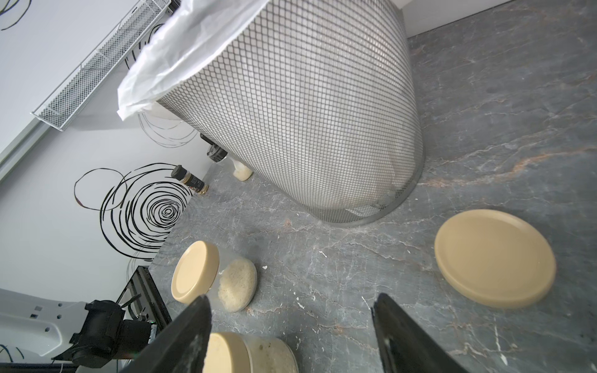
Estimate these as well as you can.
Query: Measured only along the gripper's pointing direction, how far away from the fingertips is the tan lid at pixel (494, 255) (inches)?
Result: 3.3 in.
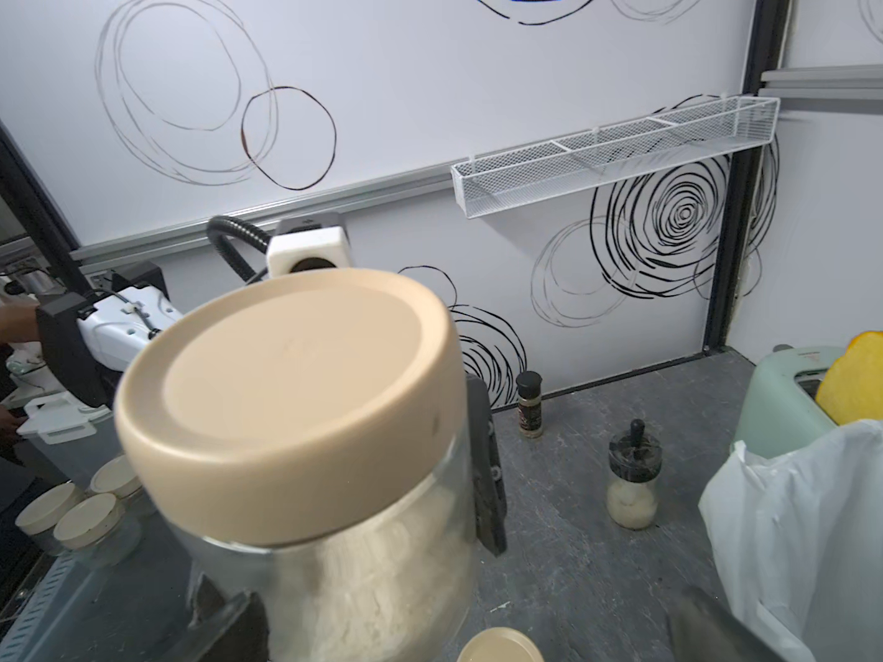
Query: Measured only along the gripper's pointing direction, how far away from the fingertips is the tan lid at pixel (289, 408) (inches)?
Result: 0.4 in.
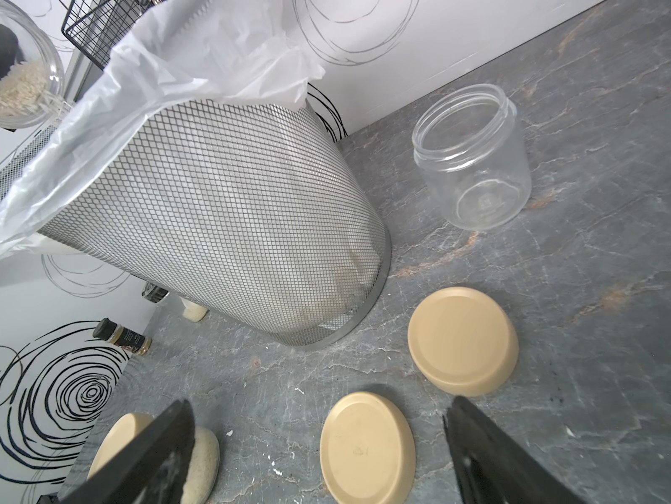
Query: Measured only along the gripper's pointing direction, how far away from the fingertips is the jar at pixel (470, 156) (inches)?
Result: 6.7 in.
